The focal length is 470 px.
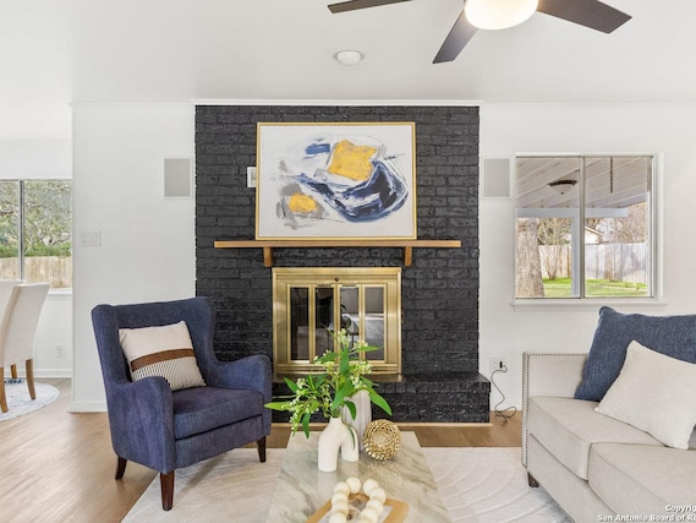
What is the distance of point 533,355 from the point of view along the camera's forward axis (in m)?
2.42

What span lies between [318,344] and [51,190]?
3343 mm

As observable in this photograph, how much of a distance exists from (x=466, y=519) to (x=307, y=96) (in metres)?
2.85

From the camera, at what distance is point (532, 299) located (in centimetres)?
380

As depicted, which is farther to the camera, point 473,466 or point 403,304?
point 403,304

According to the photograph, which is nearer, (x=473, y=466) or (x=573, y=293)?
(x=473, y=466)

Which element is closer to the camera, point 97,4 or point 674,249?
point 97,4

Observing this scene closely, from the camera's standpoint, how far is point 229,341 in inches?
140

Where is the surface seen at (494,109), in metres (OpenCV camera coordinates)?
(1.15, -1.19, 3.73)

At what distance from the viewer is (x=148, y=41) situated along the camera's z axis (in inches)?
103

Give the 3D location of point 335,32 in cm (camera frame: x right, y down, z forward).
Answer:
(-7, -122, 252)

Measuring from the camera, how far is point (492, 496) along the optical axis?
2.34 m

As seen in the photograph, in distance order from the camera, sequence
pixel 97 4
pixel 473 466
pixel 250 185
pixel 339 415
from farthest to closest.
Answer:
pixel 250 185, pixel 473 466, pixel 97 4, pixel 339 415

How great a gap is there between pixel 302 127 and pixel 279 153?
0.87 ft

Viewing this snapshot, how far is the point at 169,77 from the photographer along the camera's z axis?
3118 mm

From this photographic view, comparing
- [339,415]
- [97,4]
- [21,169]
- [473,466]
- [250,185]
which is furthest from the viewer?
[21,169]

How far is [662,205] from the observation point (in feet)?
12.4

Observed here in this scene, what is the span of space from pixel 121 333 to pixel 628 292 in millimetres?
3754

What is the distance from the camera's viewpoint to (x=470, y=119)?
3.66 meters

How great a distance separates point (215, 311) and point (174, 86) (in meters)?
1.58

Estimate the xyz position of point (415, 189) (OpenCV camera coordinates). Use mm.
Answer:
(509, -549, 3614)

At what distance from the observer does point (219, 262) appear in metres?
3.58

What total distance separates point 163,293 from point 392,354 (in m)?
1.82
